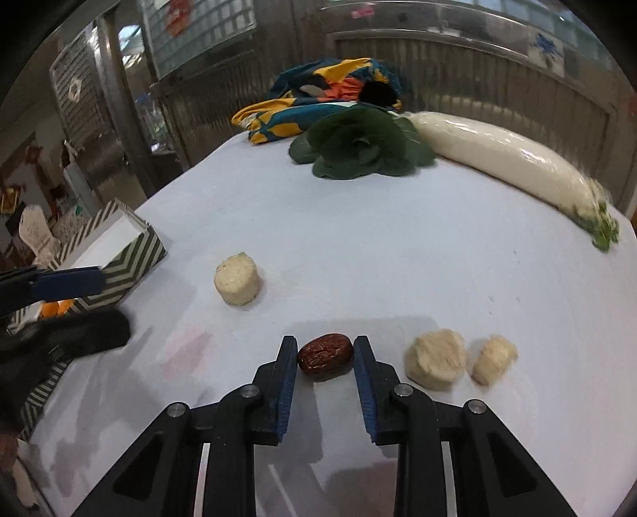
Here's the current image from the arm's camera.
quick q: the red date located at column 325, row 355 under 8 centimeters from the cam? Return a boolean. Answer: false
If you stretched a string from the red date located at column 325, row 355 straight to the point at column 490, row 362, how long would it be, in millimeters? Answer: 84 millimeters
